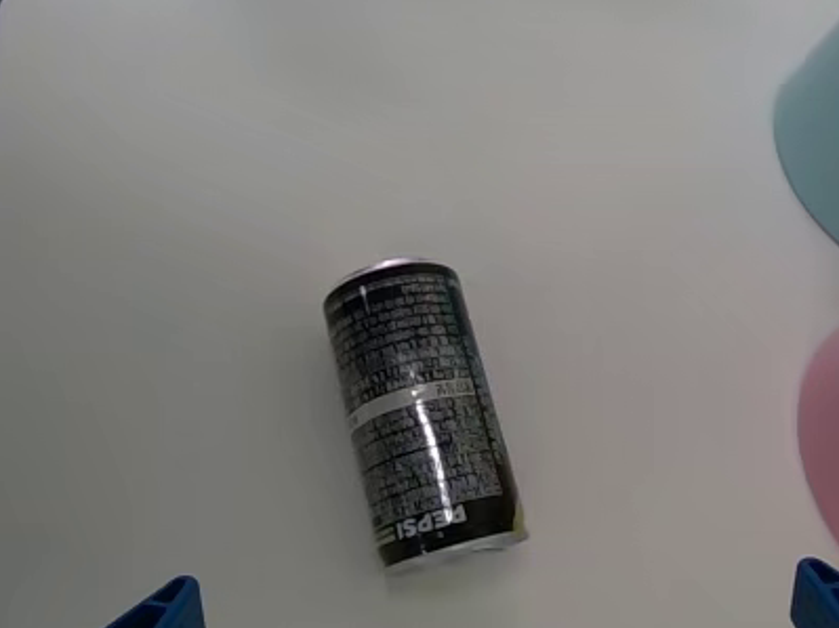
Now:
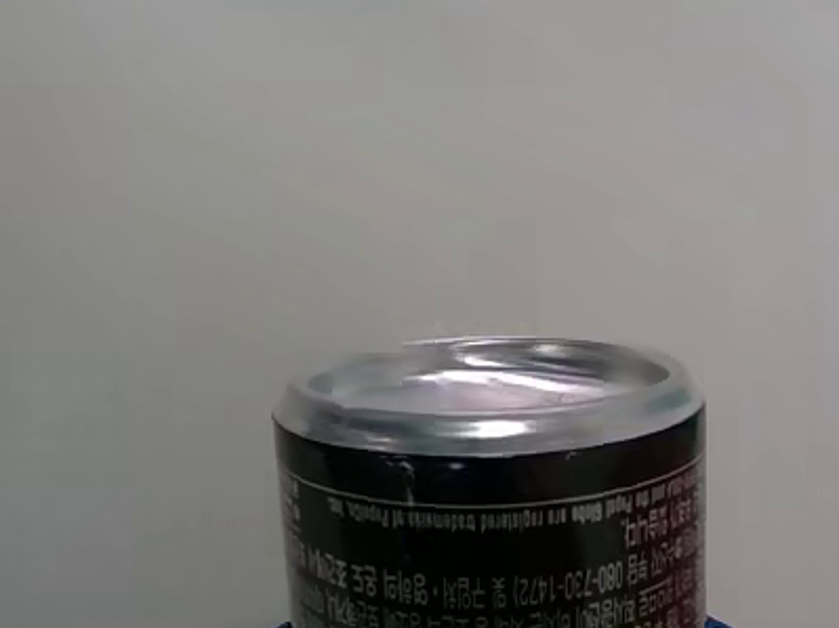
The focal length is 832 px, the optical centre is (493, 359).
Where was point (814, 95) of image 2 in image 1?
[616, 87]
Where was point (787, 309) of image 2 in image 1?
[615, 213]
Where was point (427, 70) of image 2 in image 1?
[382, 112]
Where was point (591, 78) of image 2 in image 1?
[476, 101]
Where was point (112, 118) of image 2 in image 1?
[224, 165]
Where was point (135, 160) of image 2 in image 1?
[240, 184]
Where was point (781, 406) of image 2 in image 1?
[618, 267]
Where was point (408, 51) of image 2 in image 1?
[370, 104]
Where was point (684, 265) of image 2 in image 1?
[548, 197]
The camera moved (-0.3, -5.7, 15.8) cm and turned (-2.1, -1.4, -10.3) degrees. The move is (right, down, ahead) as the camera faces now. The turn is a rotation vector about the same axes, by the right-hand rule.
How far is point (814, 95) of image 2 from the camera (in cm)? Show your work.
Same point in image 1: (616, 87)
Lens distortion: small
Corrected for the turn = (616, 87) rotated by (2.1, 1.4, 10.3) degrees = (689, 80)
Shift in x = 689 − 814 = -125 px
Pixels from centre = 689 − 493 = 196 px
Depth = (focal length × move right − pixels from centre × move ahead) ÷ shift = (832 × (-0.3) − 196 × 15.8) ÷ (-125) = (-249.6 − 3096.8) ÷ (-125) = -3346.4 ÷ (-125) = 26.8 cm
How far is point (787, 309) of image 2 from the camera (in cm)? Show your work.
Same point in image 1: (615, 213)
Lens distortion: small
Corrected for the turn = (615, 213) rotated by (2.1, 1.4, 10.3) degrees = (664, 207)
Shift in x = 664 − 787 = -123 px
Pixels from centre = 664 − 493 = 171 px
Depth = (focal length × move right − pixels from centre × move ahead) ÷ shift = (832 × (-0.3) − 171 × 15.8) ÷ (-123) = (-249.6 − 2701.8) ÷ (-123) = -2951.4 ÷ (-123) = 24.0 cm
